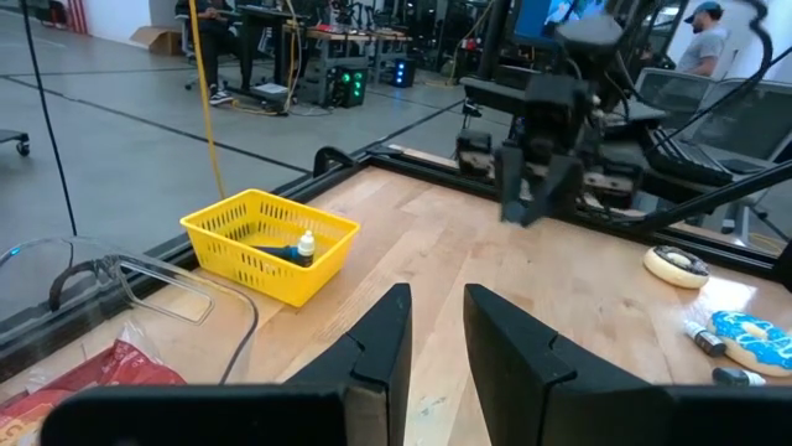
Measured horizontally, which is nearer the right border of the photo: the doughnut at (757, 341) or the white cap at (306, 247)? the doughnut
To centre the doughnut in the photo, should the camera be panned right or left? right
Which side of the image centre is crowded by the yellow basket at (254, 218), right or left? left
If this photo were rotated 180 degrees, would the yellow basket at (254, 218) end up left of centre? no
